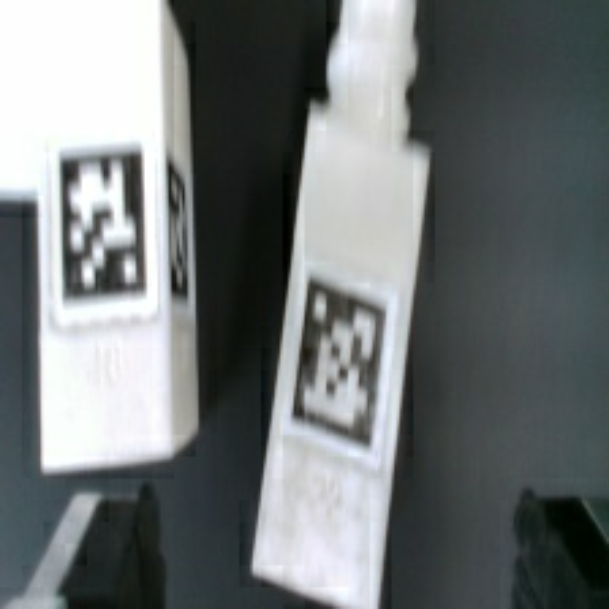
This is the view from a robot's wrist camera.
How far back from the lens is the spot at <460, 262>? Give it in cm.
14.0 centimeters.
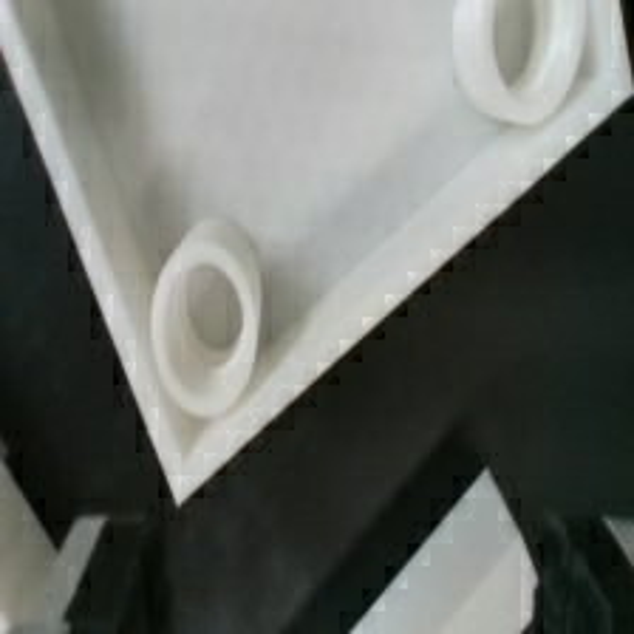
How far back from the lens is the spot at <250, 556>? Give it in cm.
18.7 centimeters.
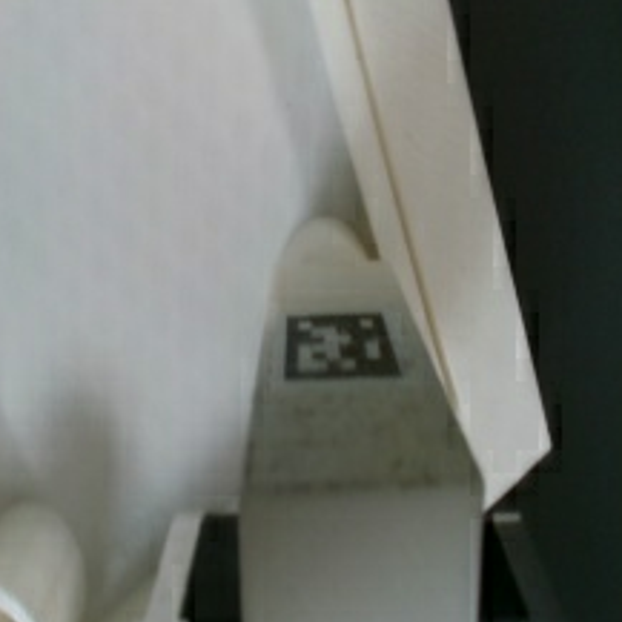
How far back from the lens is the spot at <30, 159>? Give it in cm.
14.0 centimeters.
